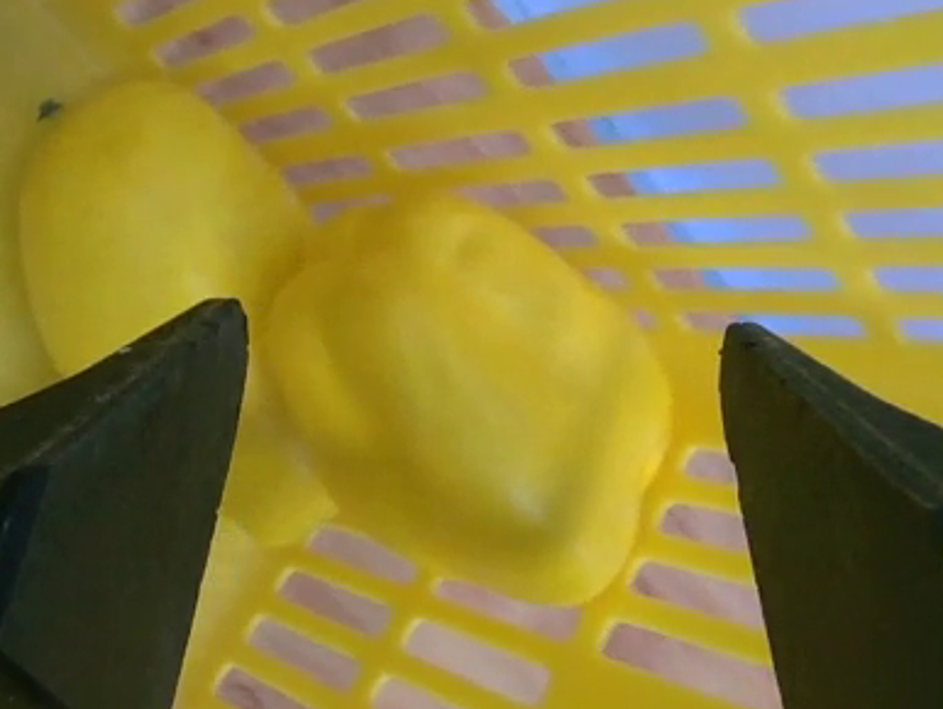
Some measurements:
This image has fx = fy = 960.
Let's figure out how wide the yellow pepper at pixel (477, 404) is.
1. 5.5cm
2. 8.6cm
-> 2
